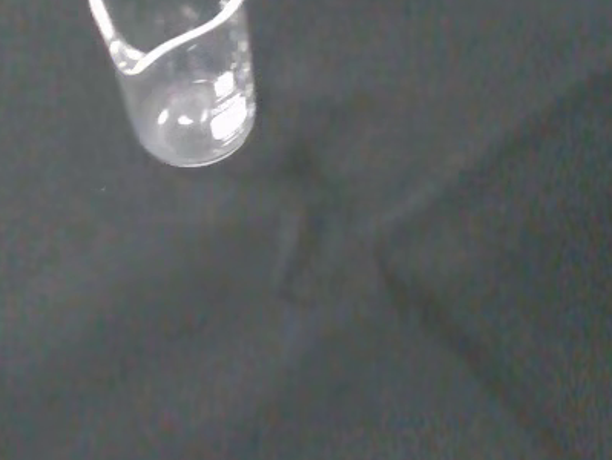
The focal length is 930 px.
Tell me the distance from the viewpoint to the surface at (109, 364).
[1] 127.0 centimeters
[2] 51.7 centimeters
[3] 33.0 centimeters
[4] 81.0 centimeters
[3] 33.0 centimeters
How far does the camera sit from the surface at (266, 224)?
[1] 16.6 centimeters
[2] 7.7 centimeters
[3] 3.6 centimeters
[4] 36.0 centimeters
[4] 36.0 centimeters
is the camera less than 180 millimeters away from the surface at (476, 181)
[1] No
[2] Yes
[1] No
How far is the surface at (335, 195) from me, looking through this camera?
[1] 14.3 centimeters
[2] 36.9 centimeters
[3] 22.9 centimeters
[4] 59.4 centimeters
[2] 36.9 centimeters
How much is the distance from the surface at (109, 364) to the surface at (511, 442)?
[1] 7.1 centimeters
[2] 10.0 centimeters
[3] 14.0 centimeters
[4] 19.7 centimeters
[3] 14.0 centimeters
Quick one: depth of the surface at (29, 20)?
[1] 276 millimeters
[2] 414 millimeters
[2] 414 millimeters
